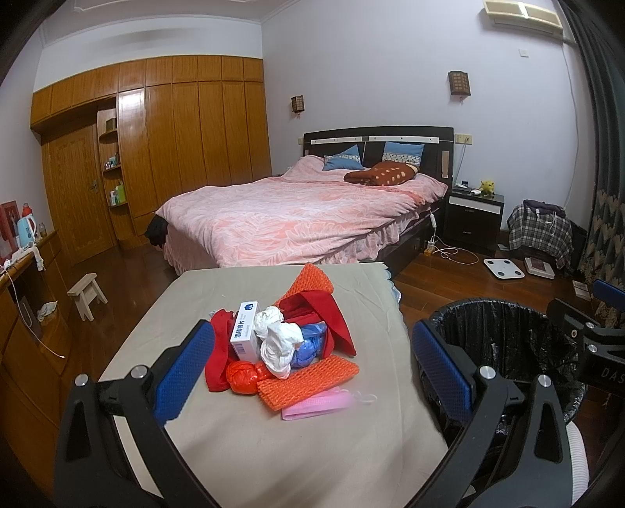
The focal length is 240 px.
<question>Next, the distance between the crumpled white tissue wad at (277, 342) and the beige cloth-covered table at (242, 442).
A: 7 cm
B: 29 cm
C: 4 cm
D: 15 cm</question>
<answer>D</answer>
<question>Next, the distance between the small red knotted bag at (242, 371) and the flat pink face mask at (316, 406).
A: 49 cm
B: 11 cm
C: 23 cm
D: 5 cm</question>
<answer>B</answer>
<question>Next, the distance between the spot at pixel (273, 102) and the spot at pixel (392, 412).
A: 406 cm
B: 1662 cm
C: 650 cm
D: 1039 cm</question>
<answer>A</answer>
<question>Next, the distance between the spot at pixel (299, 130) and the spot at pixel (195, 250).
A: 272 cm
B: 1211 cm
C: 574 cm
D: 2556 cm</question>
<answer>A</answer>
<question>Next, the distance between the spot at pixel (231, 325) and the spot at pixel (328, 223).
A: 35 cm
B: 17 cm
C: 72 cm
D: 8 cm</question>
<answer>C</answer>
